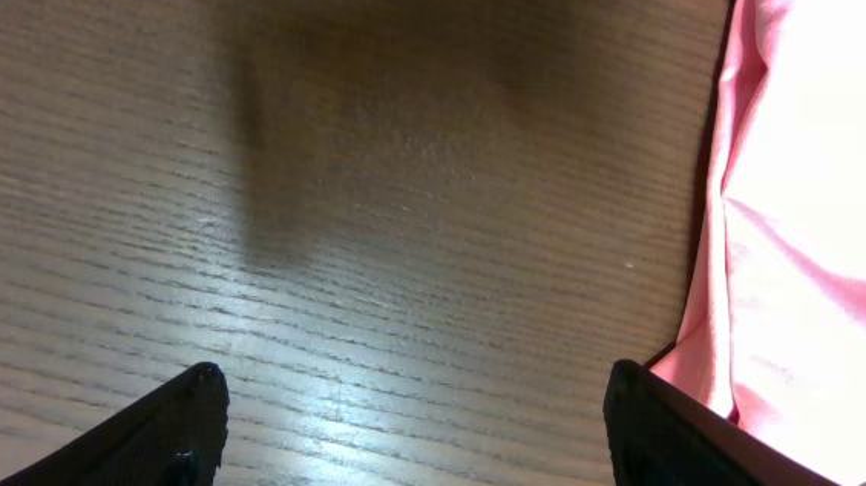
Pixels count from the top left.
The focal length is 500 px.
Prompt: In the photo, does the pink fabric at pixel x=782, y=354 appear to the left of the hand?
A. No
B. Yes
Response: A

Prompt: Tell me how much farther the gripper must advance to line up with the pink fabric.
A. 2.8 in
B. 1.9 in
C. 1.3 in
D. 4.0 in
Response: A

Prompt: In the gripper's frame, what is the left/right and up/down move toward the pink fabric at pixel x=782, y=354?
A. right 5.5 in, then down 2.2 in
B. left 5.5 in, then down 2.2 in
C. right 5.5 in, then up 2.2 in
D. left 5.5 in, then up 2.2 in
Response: A

